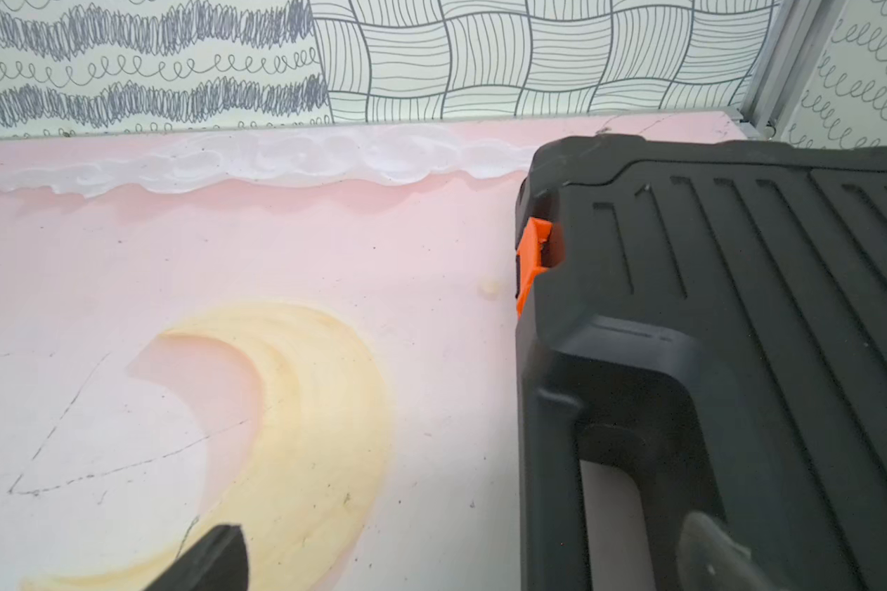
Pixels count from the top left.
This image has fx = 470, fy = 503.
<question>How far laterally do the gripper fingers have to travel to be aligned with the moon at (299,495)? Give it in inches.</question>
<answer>Compared with the fingertips, the moon at (299,495) sits off to the side by 2.6 in left.</answer>
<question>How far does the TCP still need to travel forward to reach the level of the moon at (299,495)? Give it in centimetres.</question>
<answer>The forward distance from the fingertips along the tool axis to the moon at (299,495) is 7.1 cm.</answer>
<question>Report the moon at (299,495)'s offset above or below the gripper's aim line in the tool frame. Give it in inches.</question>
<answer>For the arm to point straight at the moon at (299,495), its up/down shift in the end effector's frame is 2.8 in down.</answer>
